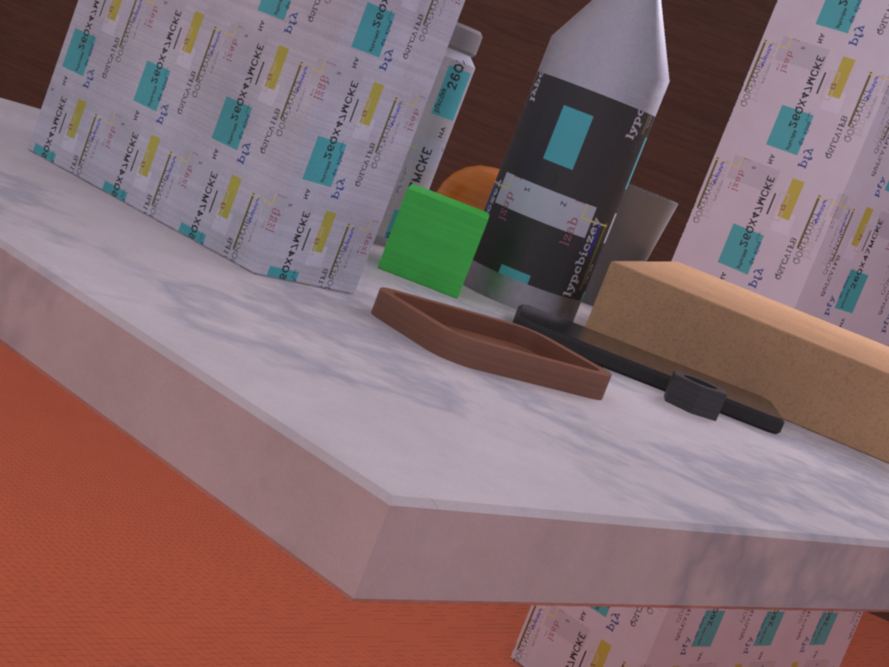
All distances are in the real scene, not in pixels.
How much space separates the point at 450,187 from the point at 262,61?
1.094 ft

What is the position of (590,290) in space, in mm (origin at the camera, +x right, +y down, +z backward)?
(94, -28, -1059)

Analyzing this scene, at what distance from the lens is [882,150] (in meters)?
2.21

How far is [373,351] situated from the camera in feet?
1.97

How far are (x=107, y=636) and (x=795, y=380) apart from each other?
1.29m

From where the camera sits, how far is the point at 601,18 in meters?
0.88

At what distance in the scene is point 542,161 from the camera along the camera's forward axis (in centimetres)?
88.1

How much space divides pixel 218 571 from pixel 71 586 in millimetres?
299

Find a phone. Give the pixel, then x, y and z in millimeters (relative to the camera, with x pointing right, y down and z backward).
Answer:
[645,365], at (98, 16, -794)

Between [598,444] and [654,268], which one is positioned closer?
[598,444]

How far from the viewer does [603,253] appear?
1052 mm

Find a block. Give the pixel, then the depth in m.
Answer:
(433, 240), 0.834 m

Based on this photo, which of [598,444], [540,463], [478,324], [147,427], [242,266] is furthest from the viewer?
[478,324]

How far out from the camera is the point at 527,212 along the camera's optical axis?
0.88 metres

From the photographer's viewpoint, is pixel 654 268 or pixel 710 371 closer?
pixel 710 371

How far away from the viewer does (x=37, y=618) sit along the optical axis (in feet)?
6.34

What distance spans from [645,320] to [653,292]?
0.052 feet

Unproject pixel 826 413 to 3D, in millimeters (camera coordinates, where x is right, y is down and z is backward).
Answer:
(200, 42, -856)

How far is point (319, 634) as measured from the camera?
2.23 meters
